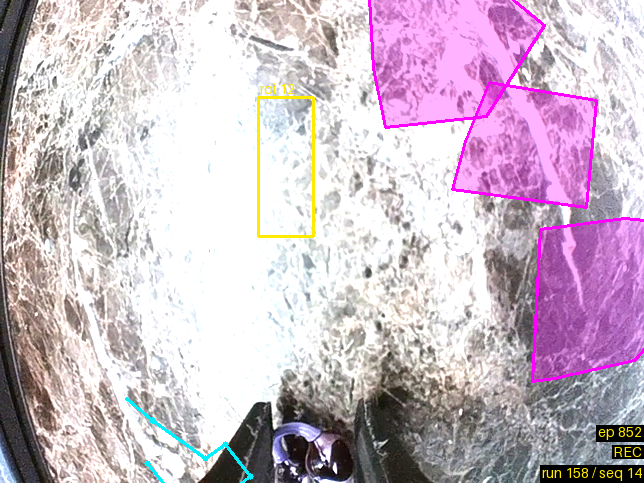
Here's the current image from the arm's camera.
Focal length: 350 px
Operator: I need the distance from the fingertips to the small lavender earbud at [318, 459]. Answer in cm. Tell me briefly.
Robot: roughly 1.7 centimetres
